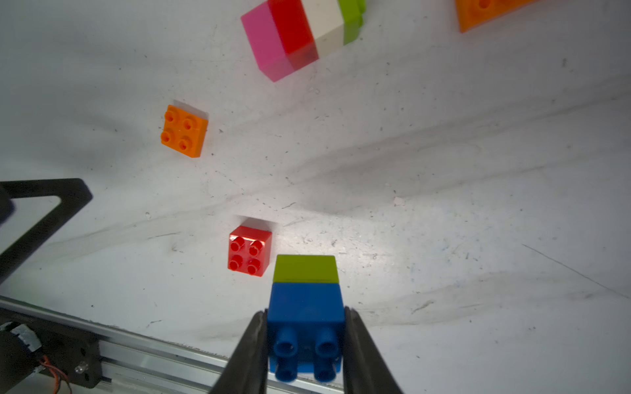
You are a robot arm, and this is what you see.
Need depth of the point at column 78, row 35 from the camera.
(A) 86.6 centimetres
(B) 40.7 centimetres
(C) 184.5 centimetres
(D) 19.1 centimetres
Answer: (D) 19.1 centimetres
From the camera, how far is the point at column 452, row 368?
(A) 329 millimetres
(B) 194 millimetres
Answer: (B) 194 millimetres
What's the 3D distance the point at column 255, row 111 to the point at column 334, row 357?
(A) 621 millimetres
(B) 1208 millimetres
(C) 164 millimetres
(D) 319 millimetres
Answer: (C) 164 millimetres
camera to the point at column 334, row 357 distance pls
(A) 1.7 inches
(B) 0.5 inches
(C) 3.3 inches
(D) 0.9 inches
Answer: (C) 3.3 inches
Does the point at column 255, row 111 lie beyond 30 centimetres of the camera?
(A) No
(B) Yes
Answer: (A) No
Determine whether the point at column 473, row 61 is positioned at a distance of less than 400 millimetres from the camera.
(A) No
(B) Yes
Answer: (B) Yes
